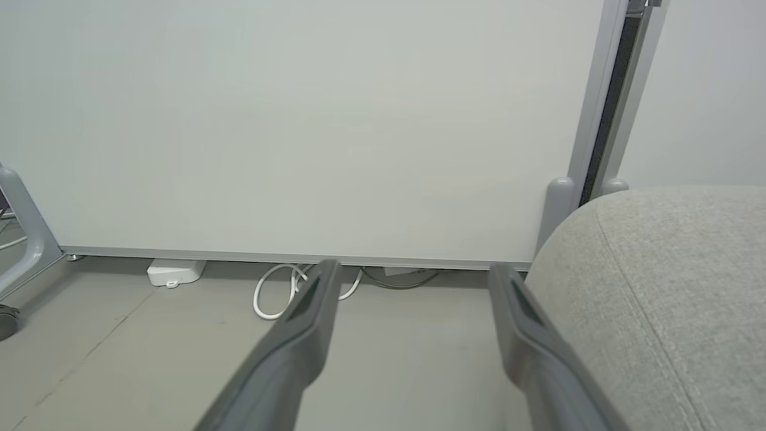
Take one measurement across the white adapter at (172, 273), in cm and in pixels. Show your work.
Physical span ≈ 10.0 cm
Edge pixels: (147, 272), (200, 275)
Span in pixels = √((200 − 147)² + (275 − 272)²) = 53 px
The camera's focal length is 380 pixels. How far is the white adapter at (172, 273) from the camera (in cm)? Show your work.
Depth = focal length × physical span ÷ span in pixels = 380 × 10.0 ÷ 53 = 71.7 cm
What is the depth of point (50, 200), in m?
0.665
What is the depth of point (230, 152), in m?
0.588
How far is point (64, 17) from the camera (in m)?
0.490
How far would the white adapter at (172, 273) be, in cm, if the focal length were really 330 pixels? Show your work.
Depth = focal length × physical span ÷ span in pixels = 330 × 10.0 ÷ 53 = 62.3 cm
